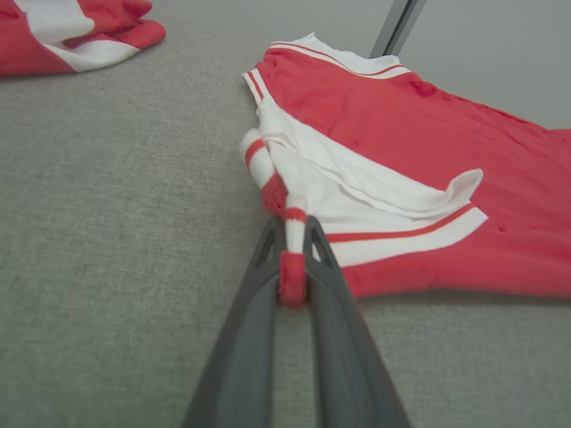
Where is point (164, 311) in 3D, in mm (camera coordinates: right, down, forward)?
(-48, 39, 117)

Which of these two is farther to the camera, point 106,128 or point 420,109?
point 420,109

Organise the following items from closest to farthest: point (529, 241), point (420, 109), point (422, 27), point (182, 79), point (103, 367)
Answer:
point (103, 367)
point (529, 241)
point (182, 79)
point (420, 109)
point (422, 27)

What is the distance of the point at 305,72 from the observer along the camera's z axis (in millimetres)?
249

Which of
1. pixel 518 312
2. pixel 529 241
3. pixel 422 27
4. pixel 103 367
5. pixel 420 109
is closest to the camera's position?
pixel 103 367

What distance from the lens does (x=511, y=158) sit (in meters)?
0.245

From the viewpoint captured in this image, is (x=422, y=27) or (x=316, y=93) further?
(x=422, y=27)

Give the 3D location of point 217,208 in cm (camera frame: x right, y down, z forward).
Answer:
(-3.4, -0.3, 14.9)

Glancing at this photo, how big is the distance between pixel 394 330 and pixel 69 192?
164 mm

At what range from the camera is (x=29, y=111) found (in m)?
0.161

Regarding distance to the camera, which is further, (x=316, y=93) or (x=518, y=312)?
(x=316, y=93)

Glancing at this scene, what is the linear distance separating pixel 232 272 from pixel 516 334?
0.492 feet

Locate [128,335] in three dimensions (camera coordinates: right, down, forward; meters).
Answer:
(-0.058, 0.045, 0.110)

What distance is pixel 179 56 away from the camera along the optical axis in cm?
23.6

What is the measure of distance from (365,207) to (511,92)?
0.813 m

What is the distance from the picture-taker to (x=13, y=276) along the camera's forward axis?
0.368 feet

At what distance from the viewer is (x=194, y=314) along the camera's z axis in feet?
0.391

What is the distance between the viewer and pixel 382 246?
14.4 centimetres

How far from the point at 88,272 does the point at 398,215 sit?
153 mm

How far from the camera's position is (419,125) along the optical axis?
0.244 metres

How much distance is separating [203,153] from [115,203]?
0.054m

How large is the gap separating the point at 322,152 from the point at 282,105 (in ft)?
0.206

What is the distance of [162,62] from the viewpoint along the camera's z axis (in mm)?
225
